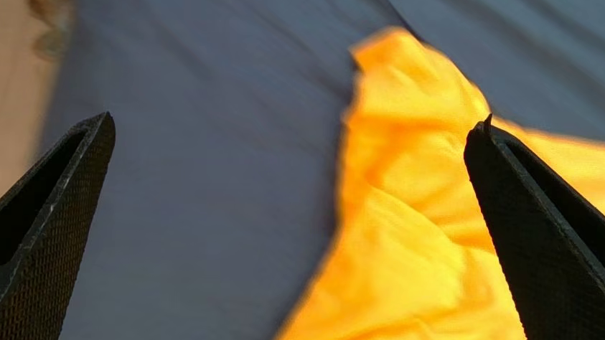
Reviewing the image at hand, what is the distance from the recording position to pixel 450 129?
15.80 inches

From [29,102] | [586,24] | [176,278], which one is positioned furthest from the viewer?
[29,102]

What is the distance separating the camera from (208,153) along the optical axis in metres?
0.371

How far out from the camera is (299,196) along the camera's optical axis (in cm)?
37.5

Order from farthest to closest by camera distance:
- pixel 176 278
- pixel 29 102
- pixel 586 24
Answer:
pixel 29 102, pixel 586 24, pixel 176 278

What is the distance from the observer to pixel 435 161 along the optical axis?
0.389m

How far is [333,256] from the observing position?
1.170 ft

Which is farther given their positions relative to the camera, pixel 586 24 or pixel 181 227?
pixel 586 24

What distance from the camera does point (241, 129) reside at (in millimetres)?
386

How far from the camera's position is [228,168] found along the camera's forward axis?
37.0cm

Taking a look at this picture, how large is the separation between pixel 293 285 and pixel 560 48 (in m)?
0.365

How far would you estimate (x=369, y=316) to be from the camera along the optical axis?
340mm

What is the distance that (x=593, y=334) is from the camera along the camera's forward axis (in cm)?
8.1

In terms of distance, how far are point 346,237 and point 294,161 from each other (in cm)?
7.4

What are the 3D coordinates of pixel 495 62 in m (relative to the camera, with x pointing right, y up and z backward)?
(0.186, 0.106, -0.468)

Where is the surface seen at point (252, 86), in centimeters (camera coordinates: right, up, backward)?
(-4.4, 7.3, -40.2)

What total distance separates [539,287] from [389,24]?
0.399 metres

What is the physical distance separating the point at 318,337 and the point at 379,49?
0.818 feet

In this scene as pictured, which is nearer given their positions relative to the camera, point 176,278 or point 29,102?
point 176,278

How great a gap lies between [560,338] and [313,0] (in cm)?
40.7

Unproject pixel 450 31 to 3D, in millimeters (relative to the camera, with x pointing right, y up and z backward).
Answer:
(143, 137, -467)

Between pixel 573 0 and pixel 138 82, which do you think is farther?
pixel 573 0

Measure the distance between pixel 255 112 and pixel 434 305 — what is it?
0.668 ft
